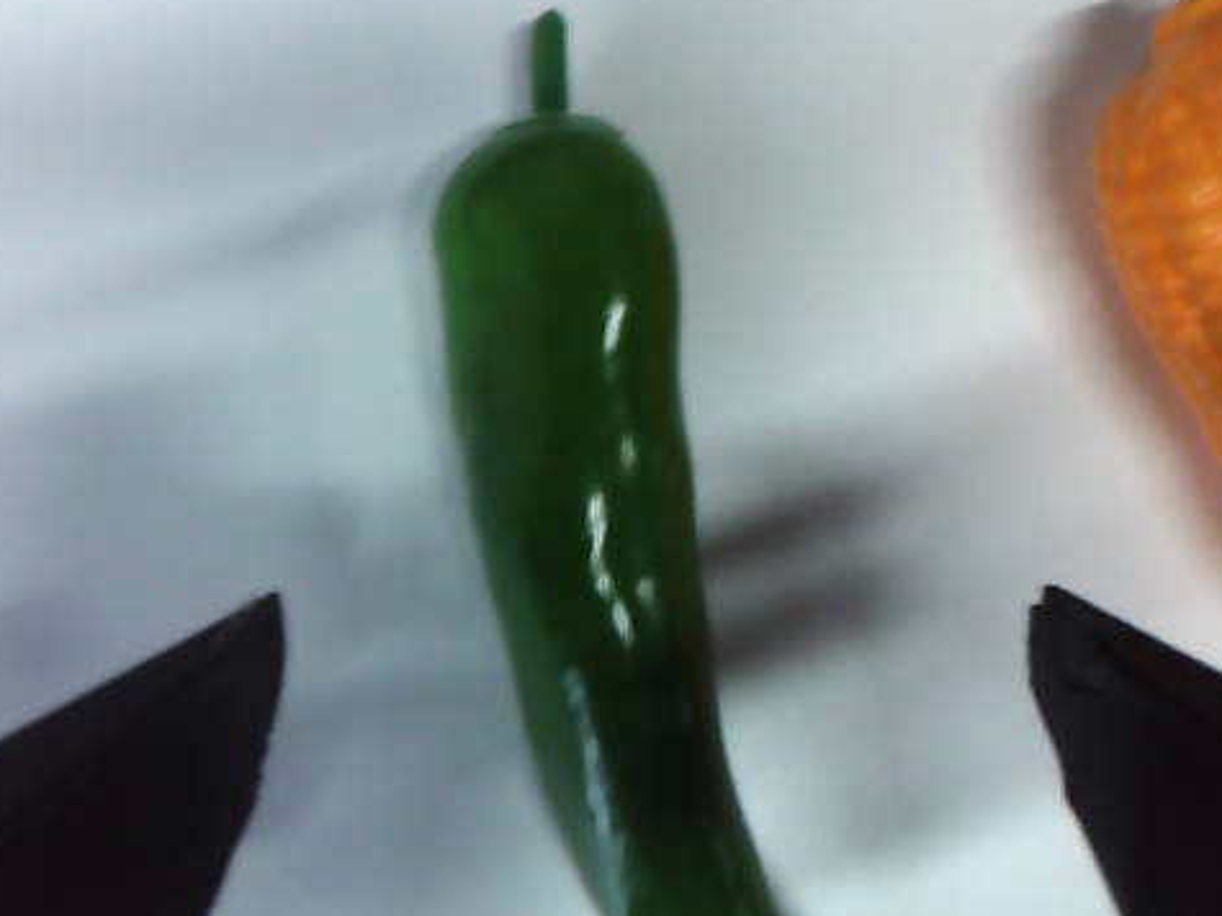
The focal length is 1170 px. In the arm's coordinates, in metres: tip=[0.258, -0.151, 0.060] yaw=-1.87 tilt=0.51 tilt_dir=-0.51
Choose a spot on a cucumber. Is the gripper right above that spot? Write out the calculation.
Cucumber: pixel (592, 523)
Where the gripper would land: (648, 625)
Offset right in the picture ≈ -0.007 m
Offset up in the picture ≈ 0.012 m
Picture right, in the arm's axes = (cos(yaw), sin(yaw)) = (cos(-1.87), sin(-1.87)) = (-0.295, -0.956)
Picture up, in the arm's axes = (-sin(yaw), cos(yaw)) = (0.956, -0.295)
Move = offset right × picture right + offset up × picture up = -0.007 × (-0.295, -0.956) + 0.012 × (0.956, -0.295) = (0.014, 0.003) m
New position = tip + move = (0.258, -0.151) + (0.014, 0.003) = (0.272, -0.148) m
Length of the move = √(0.014² + 0.003²) = 0.014 m
Lined up (within 0.02 m)? 0.014 < 0.02, so yes
